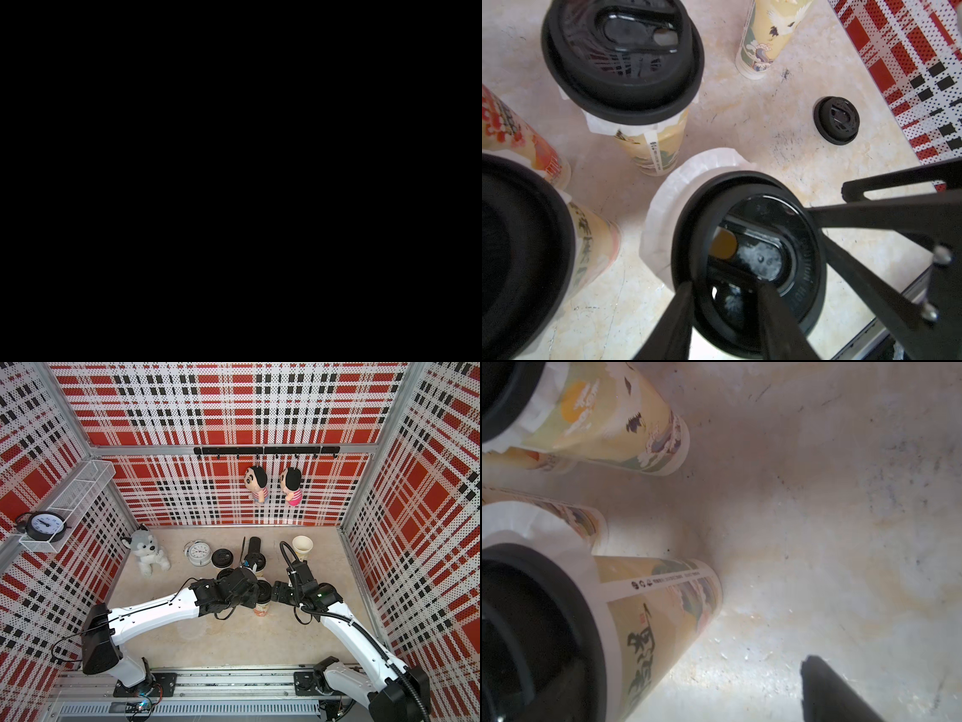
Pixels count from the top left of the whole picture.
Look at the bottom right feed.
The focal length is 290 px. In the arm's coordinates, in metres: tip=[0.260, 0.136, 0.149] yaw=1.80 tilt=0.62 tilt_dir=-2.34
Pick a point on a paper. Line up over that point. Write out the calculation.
Paper: pixel (510, 531)
Where the gripper would land: (758, 597)
Offset right in the picture ≈ -0.064 m
Offset up in the picture ≈ 0.048 m
Picture right, in the arm's axes = (cos(yaw), sin(yaw)) = (cos(1.80), sin(1.80)) = (-0.227, 0.974)
Picture up, in the arm's axes = (-sin(yaw), cos(yaw)) = (-0.974, -0.227)
Move = offset right · picture right + offset up · picture up = -0.064 · (-0.227, 0.974) + 0.048 · (-0.974, -0.227) = (-0.032, -0.073) m
New position = tip + move = (0.260, 0.136) + (-0.032, -0.073) = (0.228, 0.063) m
Distance to move = √((-0.032)² + (-0.073)²) = 0.080 m
Lined up already (within 0.02 m)? 0.080 ≥ 0.02, so no
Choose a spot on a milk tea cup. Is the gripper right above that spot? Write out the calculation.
Milk tea cup: pixel (661, 633)
Where the gripper would land: (758, 597)
Offset right in the picture ≈ -0.025 m
Offset up in the picture ≈ 0.006 m (as if seen from straight overhead; perspective puts the point's pixel below the landing spot)
Picture right, in the arm's axes = (cos(yaw), sin(yaw)) = (cos(1.80), sin(1.80)) = (-0.227, 0.974)
Picture up, in the arm's axes = (-sin(yaw), cos(yaw)) = (-0.974, -0.227)
Move = offset right · picture right + offset up · picture up = -0.025 · (-0.227, 0.974) + 0.006 · (-0.974, -0.227) = (0.000, -0.026) m
New position = tip + move = (0.260, 0.136) + (0.000, -0.026) = (0.260, 0.110) m
Distance to move = √(0.000² + (-0.026)²) = 0.026 m
Lined up (within 0.02 m)? 0.026 ≥ 0.02, so no
